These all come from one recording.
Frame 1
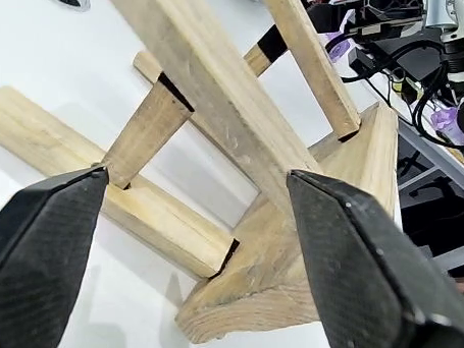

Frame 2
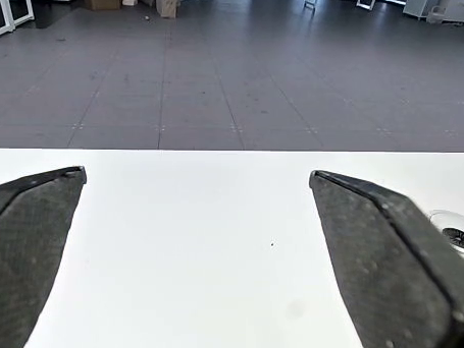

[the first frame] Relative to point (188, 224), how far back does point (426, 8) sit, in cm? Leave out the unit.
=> 14
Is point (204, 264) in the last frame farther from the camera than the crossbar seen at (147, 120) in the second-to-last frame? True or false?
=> true
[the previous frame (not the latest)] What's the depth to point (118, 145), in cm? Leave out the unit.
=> 20
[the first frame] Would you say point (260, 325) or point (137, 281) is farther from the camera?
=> point (137, 281)
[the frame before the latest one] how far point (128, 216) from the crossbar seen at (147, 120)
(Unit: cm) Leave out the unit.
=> 8
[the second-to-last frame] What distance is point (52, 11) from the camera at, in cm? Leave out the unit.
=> 32
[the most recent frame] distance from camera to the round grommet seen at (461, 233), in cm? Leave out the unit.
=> 32
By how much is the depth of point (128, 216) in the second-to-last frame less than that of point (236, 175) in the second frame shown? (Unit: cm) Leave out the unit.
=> 13
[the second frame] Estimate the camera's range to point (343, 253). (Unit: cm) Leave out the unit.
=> 8
